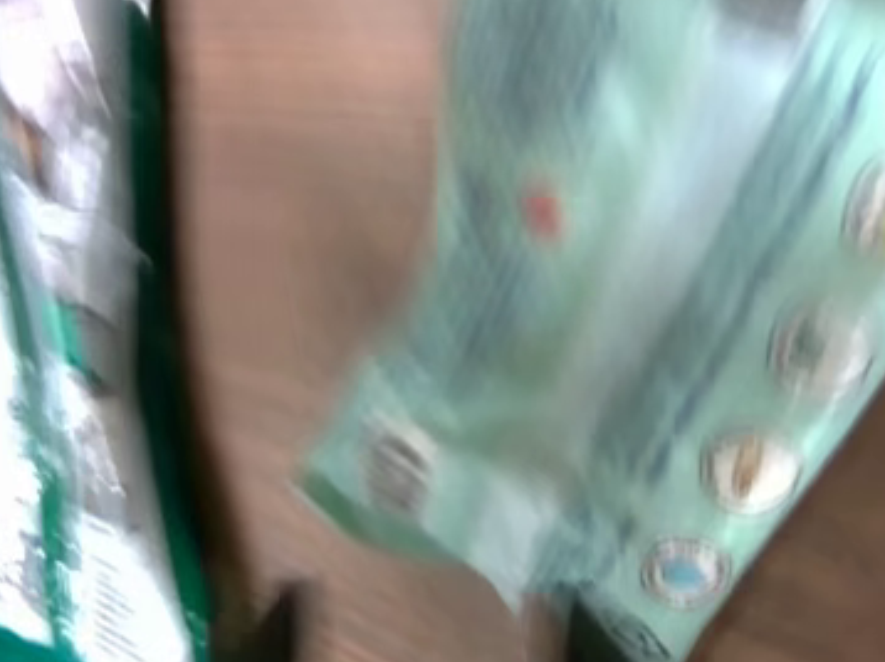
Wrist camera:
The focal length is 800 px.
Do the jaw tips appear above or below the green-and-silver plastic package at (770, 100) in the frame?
Below

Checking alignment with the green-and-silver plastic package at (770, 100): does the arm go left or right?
right

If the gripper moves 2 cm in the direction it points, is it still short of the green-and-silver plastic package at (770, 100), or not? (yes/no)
Yes

